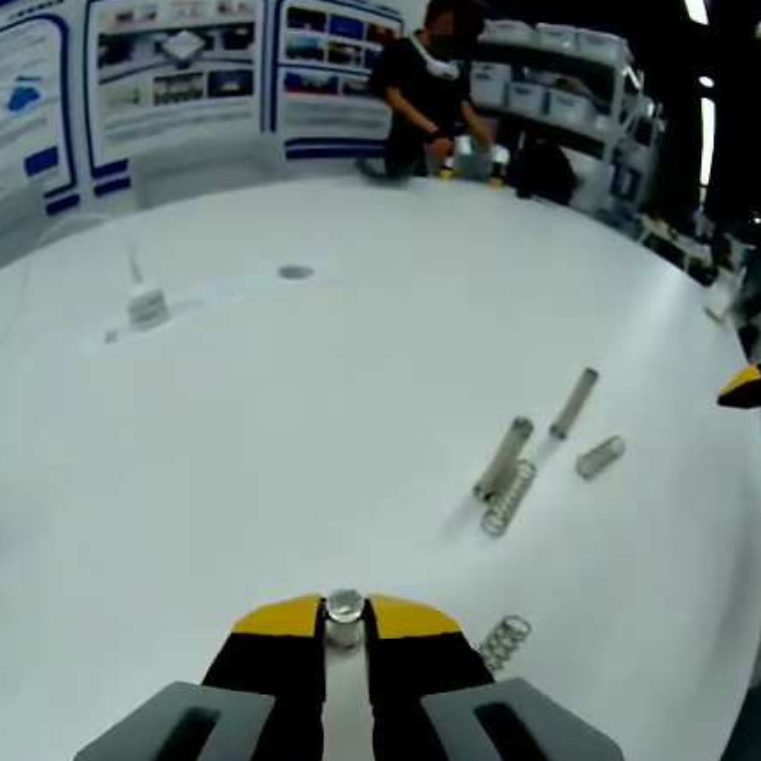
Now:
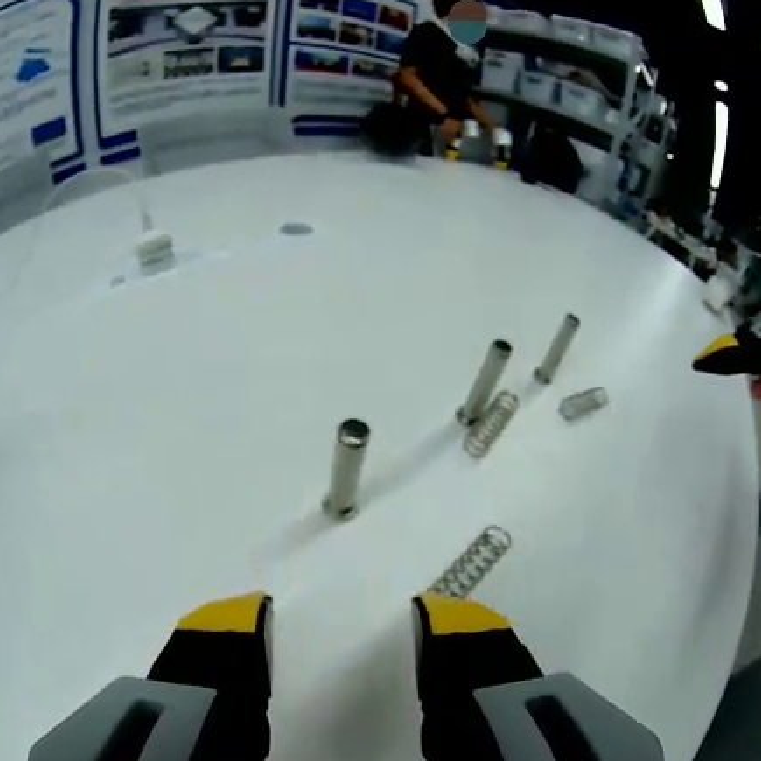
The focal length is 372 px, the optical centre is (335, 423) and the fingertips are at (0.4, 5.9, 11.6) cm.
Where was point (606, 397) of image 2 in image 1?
[622, 446]
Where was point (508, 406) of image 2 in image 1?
[526, 475]
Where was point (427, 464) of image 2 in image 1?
[446, 545]
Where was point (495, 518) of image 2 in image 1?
[515, 597]
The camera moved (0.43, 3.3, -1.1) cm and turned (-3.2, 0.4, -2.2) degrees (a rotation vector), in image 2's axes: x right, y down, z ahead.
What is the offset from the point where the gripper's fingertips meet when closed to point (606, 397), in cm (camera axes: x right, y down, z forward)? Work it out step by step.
In image 1: (622, 446)
Lens distortion: too large to triangulate
Depth by eye ≈ 23.2 cm
Right of the camera ≈ 21.0 cm
Down from the camera ≈ -2.0 cm
From the fingertips = (right, down, depth) - fingertips = (21.0, -2.0, 23.2) - (0.4, 5.9, 11.6) = (20.6, -7.9, 11.6) cm
Would the fingertips close on that exact spot? no
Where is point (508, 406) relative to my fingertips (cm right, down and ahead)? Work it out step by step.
In image 1: (526, 475)
Lens distortion: too large to triangulate
Depth by eye ≈ 22.1 cm
Right of the camera ≈ 11.1 cm
Down from the camera ≈ -1.1 cm
From the fingertips = (right, down, depth) - fingertips = (11.1, -1.1, 22.1) - (0.4, 5.9, 11.6) = (10.7, -7.0, 10.5) cm
Would the fingertips close on that exact spot? no
